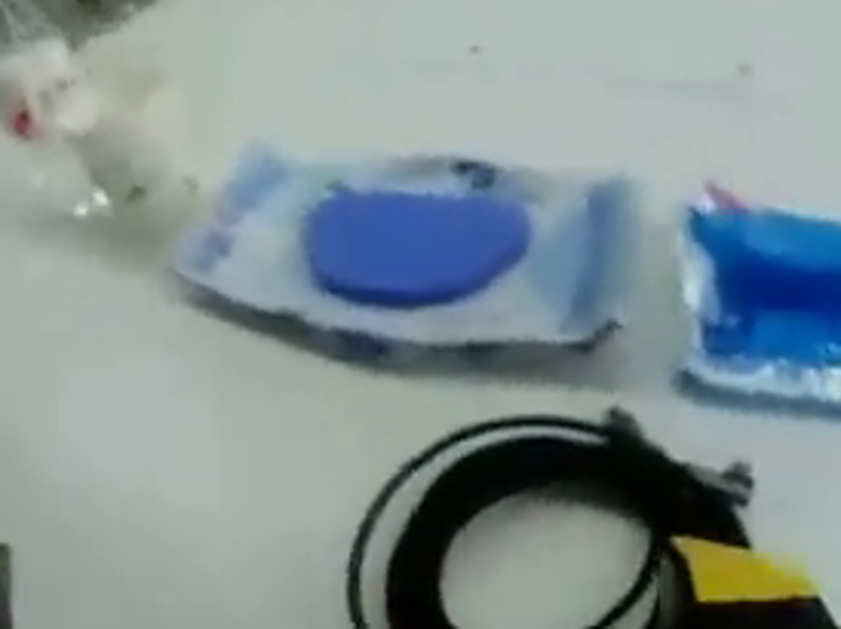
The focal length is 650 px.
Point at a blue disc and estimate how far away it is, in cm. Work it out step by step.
Location: (406, 250)
Opposite edges: (304, 246), (522, 252)
Size in the image = √((522 − 304)² + (252 − 246)²) = 218 px
Physical size ≈ 10.2 cm
Depth = focal length × physical size / size in the image = 650 × 10.2 / 218 = 30.4 cm
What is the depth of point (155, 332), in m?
0.31
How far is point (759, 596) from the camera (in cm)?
7.4
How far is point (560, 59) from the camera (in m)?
0.41
